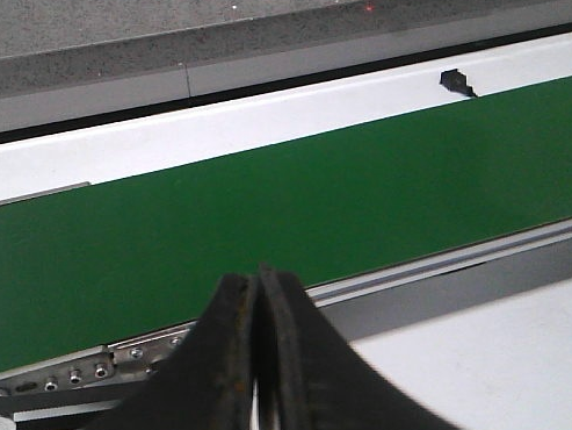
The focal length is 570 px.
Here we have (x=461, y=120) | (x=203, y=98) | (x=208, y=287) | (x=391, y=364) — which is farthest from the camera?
(x=203, y=98)

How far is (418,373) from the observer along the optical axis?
397 mm

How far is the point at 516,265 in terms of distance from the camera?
17.79 inches

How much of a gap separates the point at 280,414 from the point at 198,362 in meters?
0.01

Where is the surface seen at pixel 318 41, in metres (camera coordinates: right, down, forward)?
(0.036, -0.191, 0.621)

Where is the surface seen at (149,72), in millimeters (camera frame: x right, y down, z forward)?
(-146, -151, 591)

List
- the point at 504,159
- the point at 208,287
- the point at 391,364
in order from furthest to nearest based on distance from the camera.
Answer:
the point at 504,159, the point at 391,364, the point at 208,287

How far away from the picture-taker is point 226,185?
0.44m

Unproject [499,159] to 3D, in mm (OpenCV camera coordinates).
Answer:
(163, -43, 445)

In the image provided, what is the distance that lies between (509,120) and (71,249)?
1.177 feet

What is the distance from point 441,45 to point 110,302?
514mm

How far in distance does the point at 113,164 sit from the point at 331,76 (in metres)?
0.27

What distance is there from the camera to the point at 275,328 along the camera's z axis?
0.10m

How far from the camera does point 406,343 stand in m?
0.41

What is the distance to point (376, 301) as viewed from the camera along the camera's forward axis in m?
0.40

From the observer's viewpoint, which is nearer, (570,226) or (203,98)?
(570,226)

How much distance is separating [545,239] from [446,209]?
6.8 centimetres

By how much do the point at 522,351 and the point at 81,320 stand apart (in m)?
0.29

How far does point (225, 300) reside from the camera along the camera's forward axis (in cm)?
10.6

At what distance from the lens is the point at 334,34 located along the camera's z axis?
61.9 centimetres

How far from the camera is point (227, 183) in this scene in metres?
0.44

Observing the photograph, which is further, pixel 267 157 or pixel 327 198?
pixel 267 157

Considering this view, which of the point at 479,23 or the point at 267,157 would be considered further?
the point at 479,23
